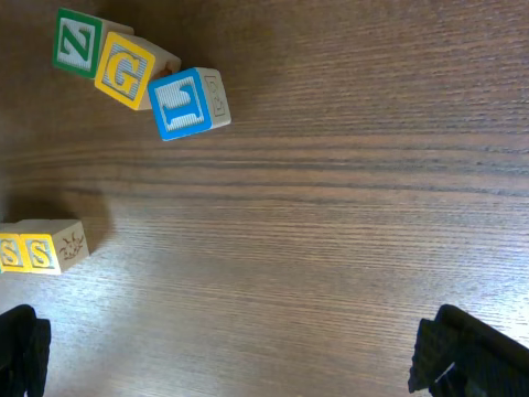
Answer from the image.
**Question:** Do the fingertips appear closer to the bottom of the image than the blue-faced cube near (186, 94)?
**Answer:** yes

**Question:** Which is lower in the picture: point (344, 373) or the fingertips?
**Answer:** point (344, 373)

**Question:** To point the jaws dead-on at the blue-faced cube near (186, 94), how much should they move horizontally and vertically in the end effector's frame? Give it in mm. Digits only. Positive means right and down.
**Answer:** (-14, -44)

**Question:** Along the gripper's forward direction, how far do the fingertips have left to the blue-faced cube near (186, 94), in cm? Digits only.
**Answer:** 11.0

